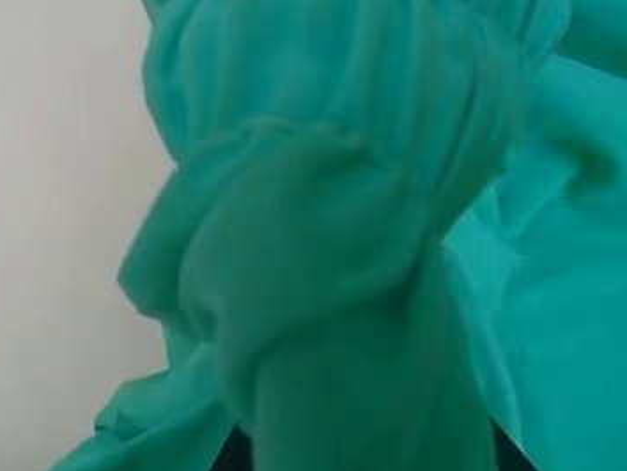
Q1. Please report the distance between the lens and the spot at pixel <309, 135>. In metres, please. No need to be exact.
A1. 0.07 metres.

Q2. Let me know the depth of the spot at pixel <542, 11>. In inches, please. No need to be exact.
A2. 3 inches.

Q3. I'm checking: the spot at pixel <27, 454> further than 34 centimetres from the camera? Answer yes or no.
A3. No.

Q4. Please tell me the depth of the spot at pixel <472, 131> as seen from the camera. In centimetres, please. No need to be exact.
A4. 8 centimetres.

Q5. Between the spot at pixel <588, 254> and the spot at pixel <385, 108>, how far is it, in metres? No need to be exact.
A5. 0.09 metres.

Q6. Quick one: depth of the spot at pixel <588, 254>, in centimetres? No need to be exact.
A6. 14 centimetres.

